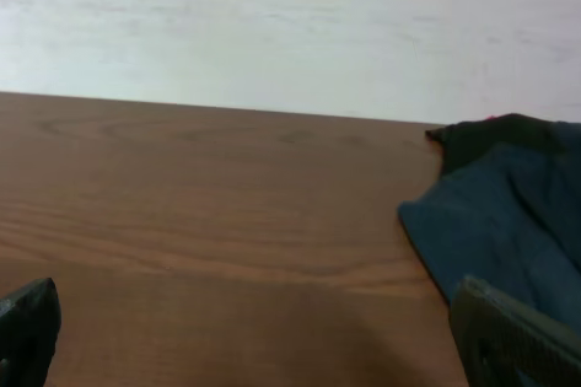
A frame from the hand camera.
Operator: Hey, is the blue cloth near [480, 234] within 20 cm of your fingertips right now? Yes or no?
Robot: No
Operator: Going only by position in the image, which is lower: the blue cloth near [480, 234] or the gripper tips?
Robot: The gripper tips
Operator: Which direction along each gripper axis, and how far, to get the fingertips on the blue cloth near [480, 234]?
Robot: Right by 20.5 cm, down by 13.5 cm and forward by 22.9 cm
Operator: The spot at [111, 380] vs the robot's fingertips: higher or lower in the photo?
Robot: Lower
